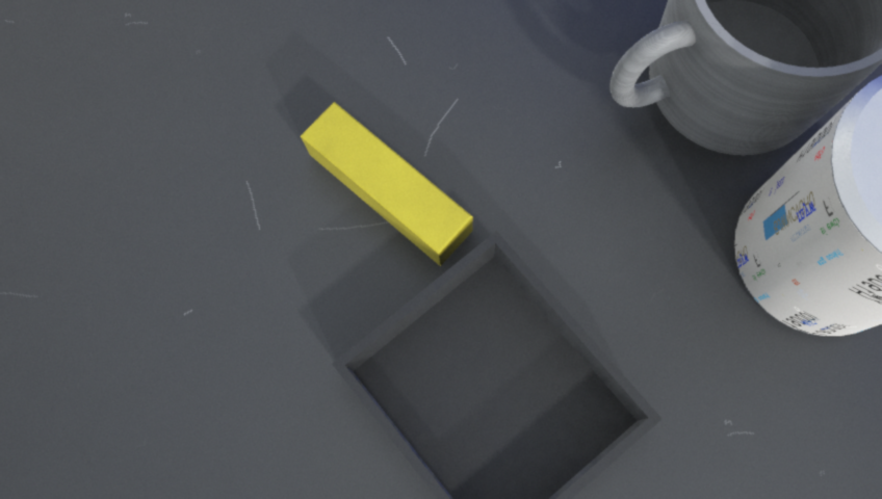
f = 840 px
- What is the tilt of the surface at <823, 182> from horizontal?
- About 90°.
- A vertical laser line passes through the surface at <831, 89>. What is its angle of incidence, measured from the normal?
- About 89°.
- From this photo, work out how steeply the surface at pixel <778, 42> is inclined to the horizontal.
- About 0°.
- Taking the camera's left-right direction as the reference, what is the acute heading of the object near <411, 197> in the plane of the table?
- About 42°.
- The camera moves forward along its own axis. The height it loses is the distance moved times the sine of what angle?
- About 75°.
